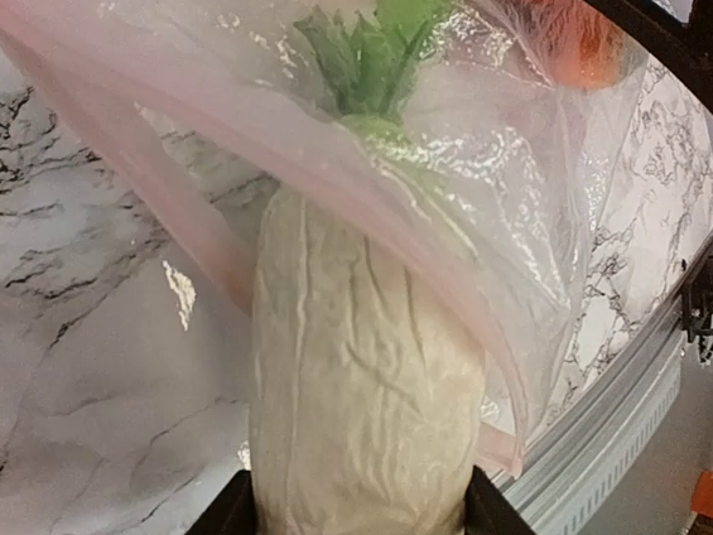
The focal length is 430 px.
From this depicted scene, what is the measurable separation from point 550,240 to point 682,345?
0.29 metres

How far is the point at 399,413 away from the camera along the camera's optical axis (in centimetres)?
6.9

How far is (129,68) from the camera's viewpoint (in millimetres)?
112

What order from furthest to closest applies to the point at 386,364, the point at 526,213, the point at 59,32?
the point at 526,213 > the point at 59,32 > the point at 386,364

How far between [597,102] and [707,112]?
40.9cm

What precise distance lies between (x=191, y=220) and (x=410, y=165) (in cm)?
7.5

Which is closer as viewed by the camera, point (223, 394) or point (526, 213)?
point (223, 394)

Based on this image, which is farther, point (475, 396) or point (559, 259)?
point (559, 259)

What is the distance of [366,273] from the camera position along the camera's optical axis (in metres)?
0.07

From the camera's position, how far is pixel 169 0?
0.12 metres

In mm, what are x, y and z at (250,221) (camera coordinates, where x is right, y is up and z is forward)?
(-35, 15, 137)

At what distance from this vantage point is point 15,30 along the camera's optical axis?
90 millimetres

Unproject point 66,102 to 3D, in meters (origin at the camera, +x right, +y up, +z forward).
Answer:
(-0.091, 0.051, 0.105)

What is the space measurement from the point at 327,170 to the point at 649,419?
0.39m

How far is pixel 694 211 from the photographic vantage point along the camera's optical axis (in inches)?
15.22

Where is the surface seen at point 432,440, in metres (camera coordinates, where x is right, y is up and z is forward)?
(0.013, -0.030, 0.069)

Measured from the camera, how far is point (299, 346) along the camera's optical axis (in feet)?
0.24

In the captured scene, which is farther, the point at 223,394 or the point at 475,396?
the point at 223,394

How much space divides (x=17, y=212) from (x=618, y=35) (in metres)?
0.28

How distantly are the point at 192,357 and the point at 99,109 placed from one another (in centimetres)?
8.5

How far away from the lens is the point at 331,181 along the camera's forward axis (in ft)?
0.27

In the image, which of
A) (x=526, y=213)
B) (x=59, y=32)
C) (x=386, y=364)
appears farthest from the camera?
(x=526, y=213)

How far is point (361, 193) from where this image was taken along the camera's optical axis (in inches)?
3.14
